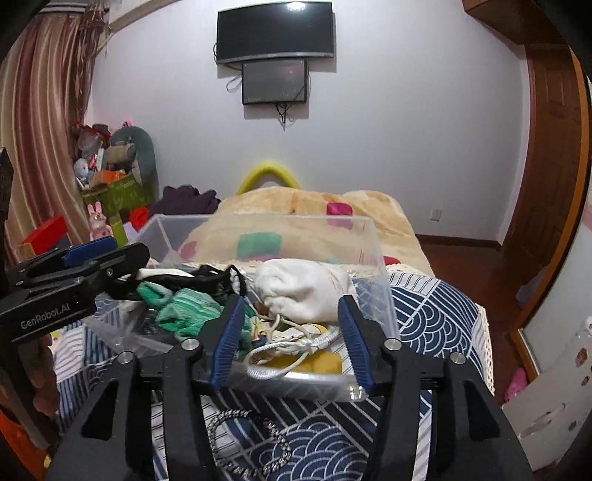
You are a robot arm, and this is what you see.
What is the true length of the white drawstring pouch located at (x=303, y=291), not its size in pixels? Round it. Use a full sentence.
The actual length of the white drawstring pouch located at (x=303, y=291) is close to 9 cm.
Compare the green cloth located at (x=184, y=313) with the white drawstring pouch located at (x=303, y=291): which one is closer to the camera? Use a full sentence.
The nearer to the camera, of the green cloth located at (x=184, y=313) and the white drawstring pouch located at (x=303, y=291), is the green cloth.
